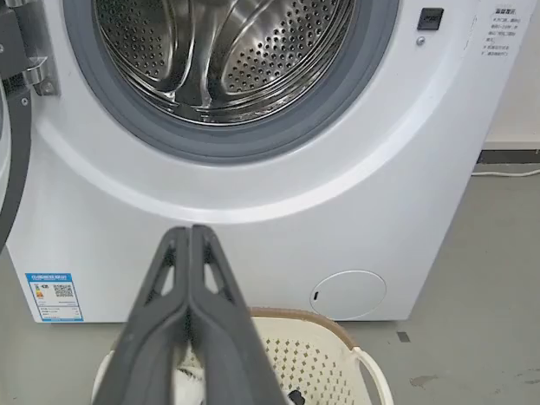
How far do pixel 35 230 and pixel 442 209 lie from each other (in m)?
0.539

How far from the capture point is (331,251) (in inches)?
24.03

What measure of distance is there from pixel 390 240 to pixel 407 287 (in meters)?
0.108

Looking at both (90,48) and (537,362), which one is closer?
(90,48)

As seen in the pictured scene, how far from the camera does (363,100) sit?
51.0cm

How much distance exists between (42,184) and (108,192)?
0.083 metres

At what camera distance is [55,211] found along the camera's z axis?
514 millimetres

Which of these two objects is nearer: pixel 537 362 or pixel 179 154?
pixel 179 154

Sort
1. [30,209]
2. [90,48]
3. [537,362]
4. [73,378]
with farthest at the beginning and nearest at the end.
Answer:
[537,362] > [73,378] > [30,209] > [90,48]

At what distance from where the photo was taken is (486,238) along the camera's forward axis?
97.4 cm

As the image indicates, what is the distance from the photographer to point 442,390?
660 mm

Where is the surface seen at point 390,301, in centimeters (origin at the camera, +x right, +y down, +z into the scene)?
(18.4, 15.6, 69.2)

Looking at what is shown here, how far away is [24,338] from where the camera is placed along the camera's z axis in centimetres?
63.8

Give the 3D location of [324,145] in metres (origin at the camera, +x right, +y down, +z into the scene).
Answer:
(0.063, -0.068, 0.533)

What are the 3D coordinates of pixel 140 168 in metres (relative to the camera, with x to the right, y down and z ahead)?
(-0.163, -0.042, 0.517)

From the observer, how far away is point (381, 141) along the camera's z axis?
21.18 inches

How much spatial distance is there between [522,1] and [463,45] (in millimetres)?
62

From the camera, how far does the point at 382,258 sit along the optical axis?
24.86 inches

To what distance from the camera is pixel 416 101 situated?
0.515 metres

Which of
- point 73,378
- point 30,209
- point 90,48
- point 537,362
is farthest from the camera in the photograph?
point 537,362

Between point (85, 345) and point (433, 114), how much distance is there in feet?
1.956

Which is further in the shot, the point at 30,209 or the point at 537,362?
the point at 537,362

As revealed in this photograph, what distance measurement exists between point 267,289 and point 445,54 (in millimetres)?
379
